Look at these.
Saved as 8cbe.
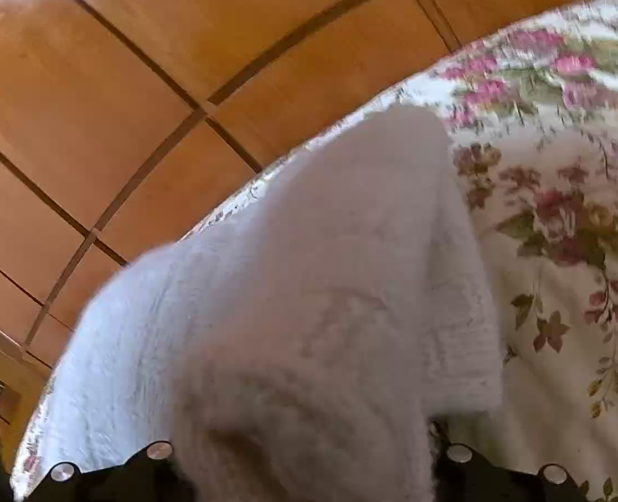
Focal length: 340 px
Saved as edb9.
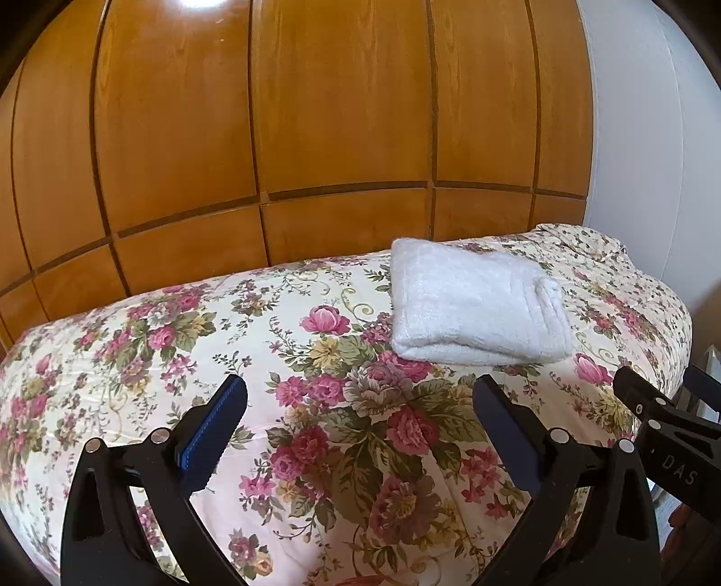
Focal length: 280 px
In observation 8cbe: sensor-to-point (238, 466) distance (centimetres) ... 7.1
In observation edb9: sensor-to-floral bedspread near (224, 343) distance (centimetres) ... 33.1
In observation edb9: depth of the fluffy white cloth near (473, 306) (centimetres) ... 28.3
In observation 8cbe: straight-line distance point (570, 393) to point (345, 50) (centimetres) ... 50.1
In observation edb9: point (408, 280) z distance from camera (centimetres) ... 32.3
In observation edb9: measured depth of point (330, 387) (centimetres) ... 26.7
